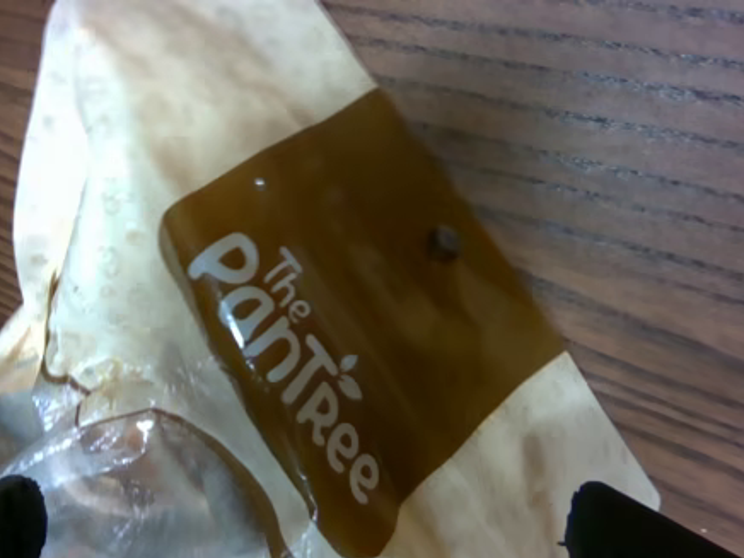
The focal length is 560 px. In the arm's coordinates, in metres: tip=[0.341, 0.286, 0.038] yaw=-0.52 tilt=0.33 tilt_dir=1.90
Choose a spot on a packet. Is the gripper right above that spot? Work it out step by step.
Packet: at (282, 318)
Where the gripper would land: (314, 494)
Gap right in the image ~ -0.008 m
Gap up in the image ~ 0.031 m
Image right, in the arm's axes = (cos(yaw), sin(yaw)) = (cos(-0.52), sin(-0.52)) = (0.868, -0.497)
Image up, in the arm's axes = (-sin(yaw), cos(yaw)) = (0.497, 0.868)
Move = gap right * image right + gap up * image up = -0.008 * (0.868, -0.497) + 0.031 * (0.497, 0.868) = (0.008, 0.031) m
New position = tip + move = (0.341, 0.286) + (0.008, 0.031) = (0.349, 0.317) m
Length of the move = sqrt(0.008**2 + 0.031**2) = 0.032 m
Lined up (within 0.02 m)? 0.032 >= 0.02, so no
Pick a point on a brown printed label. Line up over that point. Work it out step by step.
Brown printed label: at (379, 333)
Where the gripper would land: (314, 494)
Gap right in the image ~ 0.008 m
Gap up in the image ~ 0.025 m
Image right, in the arm's axes = (cos(yaw), sin(yaw)) = (cos(-0.52), sin(-0.52)) = (0.868, -0.497)
Image up, in the arm's axes = (-sin(yaw), cos(yaw)) = (0.497, 0.868)
Move = gap right * image right + gap up * image up = 0.008 * (0.868, -0.497) + 0.025 * (0.497, 0.868) = (0.019, 0.018) m
New position = tip + move = (0.341, 0.286) + (0.019, 0.018) = (0.360, 0.304) m
Length of the move = sqrt(0.019**2 + 0.018**2) = 0.026 m
Lined up to begin with (within 0.02 m)? 0.026 >= 0.02, so no
